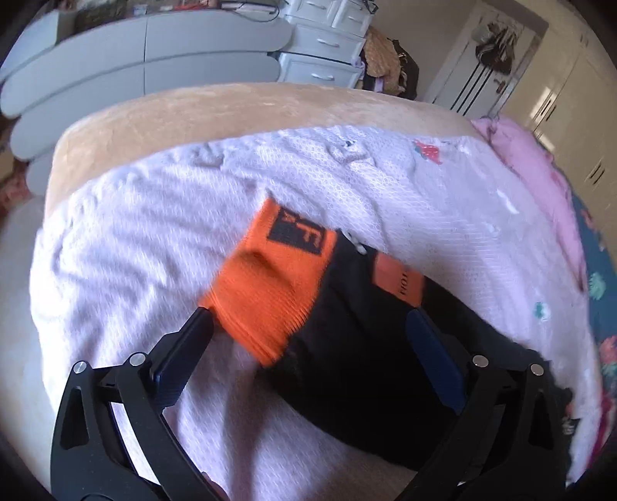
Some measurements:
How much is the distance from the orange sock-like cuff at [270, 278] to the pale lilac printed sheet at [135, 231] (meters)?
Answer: about 0.09 m
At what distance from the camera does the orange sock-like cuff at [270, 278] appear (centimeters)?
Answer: about 12 cm
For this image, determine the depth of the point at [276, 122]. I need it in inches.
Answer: about 10 in
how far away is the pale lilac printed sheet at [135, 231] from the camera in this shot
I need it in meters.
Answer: about 0.12 m
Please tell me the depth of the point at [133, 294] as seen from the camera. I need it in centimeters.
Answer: about 10 cm
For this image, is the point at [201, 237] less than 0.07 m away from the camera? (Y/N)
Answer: N
